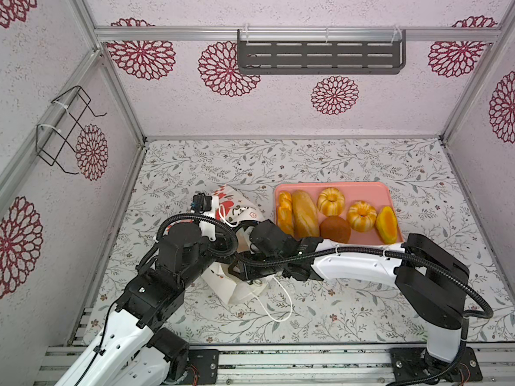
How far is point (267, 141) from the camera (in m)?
1.242
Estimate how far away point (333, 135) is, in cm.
128.2
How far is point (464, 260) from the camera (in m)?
0.932
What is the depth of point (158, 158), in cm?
118.4
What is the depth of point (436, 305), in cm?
46.4
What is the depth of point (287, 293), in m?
0.871
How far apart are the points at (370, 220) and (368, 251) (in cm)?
42.9
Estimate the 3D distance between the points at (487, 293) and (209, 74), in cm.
104.8
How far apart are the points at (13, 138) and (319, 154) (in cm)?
87.3
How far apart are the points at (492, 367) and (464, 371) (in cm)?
7.8
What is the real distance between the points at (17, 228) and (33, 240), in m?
0.061
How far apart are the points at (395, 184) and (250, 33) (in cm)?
67.9
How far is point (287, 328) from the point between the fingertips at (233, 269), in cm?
20.1
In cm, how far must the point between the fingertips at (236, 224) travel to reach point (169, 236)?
22.4
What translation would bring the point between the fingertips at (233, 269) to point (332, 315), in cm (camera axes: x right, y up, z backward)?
25.5, -12.1, -0.5
